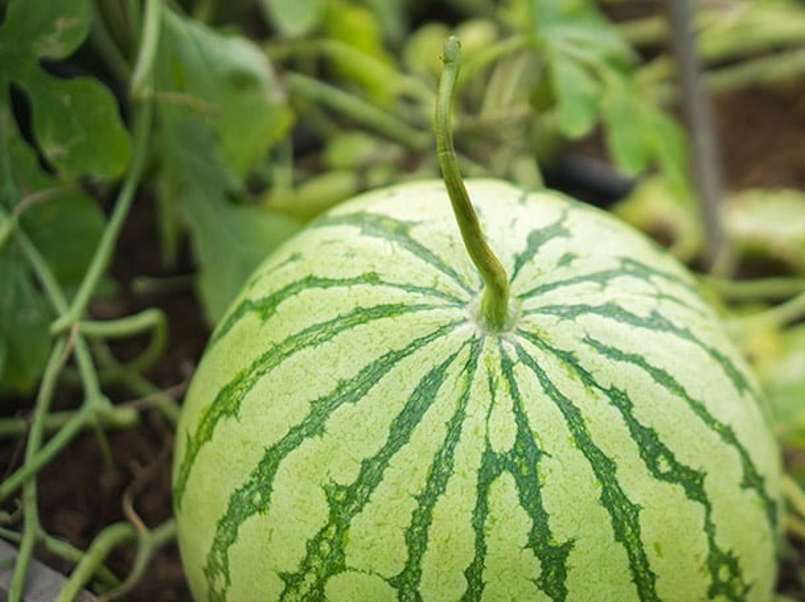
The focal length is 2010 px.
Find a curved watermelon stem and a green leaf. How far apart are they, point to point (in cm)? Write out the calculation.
Curved watermelon stem: at (463, 206), depth ≈ 70.9 cm
Green leaf: at (218, 152), depth ≈ 92.5 cm
Offset in the image plane ≈ 13.4 cm
Depth offset = 92.5 − 70.9 = 21.6 cm
Straight-line distance = √(offset in the image plane² + depth offset²) = √(13.4² + 21.6²) = 25.4 cm
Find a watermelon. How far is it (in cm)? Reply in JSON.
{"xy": [480, 482], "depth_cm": 73.0}
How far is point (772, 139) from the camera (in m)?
1.305
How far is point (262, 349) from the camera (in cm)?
76.7
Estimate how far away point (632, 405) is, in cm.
75.5
